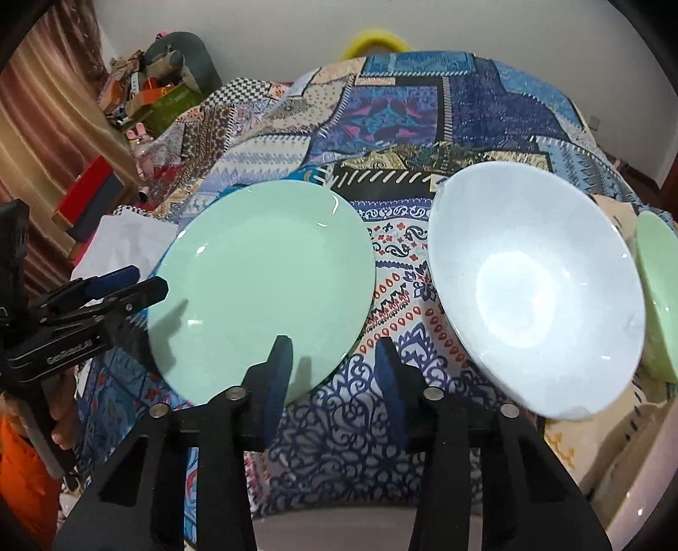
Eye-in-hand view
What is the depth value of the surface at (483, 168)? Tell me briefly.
Depth: 12.2 cm.
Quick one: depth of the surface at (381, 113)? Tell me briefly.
It's about 39.7 cm away.
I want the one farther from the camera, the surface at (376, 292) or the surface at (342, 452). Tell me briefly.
The surface at (376, 292), it's more distant.
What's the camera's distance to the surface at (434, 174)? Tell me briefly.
About 17.7 cm.
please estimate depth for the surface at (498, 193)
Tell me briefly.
Maybe 12.6 cm.
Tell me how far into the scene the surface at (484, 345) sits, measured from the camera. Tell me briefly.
I'd estimate 12.0 cm.
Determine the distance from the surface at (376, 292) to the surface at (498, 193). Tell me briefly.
It's about 9.7 cm.
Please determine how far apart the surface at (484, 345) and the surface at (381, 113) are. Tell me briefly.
Estimated: 43.8 cm.
